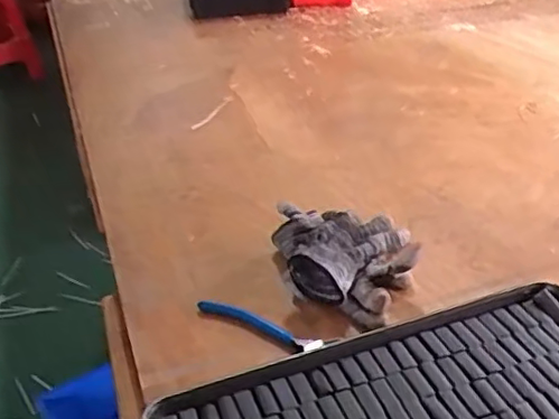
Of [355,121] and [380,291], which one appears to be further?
[355,121]

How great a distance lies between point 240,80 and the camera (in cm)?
110.0

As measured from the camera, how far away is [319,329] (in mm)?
600

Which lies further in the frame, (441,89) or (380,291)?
(441,89)

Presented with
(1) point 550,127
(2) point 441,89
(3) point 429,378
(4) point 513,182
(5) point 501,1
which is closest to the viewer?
(3) point 429,378

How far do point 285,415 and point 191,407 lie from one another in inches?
2.90

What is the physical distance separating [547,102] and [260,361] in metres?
0.701

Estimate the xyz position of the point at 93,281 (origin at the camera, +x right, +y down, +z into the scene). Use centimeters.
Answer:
(-51.4, 20.0, 184.1)

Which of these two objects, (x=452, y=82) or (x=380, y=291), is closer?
(x=380, y=291)

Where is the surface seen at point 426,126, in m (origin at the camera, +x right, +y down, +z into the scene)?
(0.216, -0.123, 0.960)

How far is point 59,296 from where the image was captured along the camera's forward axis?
1807 mm

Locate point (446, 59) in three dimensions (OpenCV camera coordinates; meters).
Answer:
(0.299, -0.268, 1.169)

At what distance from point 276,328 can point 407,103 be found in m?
0.551

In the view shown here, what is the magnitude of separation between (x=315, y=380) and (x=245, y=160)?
44.4cm

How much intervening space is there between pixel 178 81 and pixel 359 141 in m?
0.405

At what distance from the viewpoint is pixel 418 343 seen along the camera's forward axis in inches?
21.99

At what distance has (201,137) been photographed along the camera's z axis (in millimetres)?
960

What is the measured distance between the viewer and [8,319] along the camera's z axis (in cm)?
174.4

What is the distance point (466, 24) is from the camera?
1383 mm

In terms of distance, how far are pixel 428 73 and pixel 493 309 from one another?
625 millimetres

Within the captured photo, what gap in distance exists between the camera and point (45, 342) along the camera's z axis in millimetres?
1727

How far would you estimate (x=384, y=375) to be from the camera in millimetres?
532

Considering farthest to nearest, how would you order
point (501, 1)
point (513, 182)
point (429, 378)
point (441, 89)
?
point (501, 1), point (441, 89), point (513, 182), point (429, 378)
